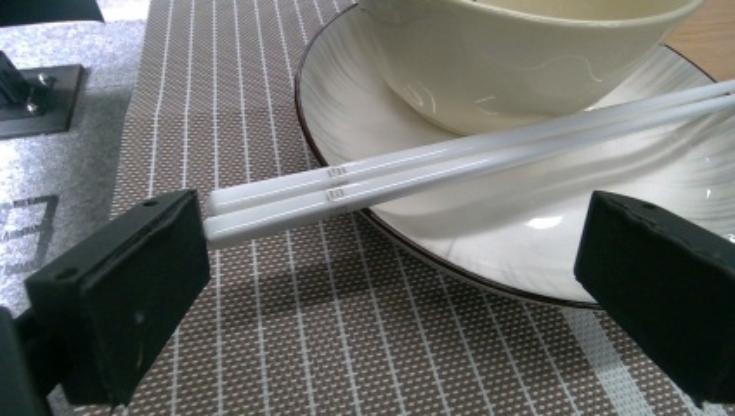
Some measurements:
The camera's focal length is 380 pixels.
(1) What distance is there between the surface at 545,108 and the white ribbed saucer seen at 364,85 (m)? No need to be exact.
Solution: 0.08 metres.
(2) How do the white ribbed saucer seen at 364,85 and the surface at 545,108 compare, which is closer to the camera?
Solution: The surface at 545,108.
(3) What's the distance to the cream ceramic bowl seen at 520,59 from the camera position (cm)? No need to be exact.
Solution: 11 centimetres.
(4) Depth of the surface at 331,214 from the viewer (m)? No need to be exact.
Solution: 0.10 metres.
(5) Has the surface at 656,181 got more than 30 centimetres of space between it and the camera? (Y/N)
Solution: N.
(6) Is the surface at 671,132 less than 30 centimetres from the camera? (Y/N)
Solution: Y.
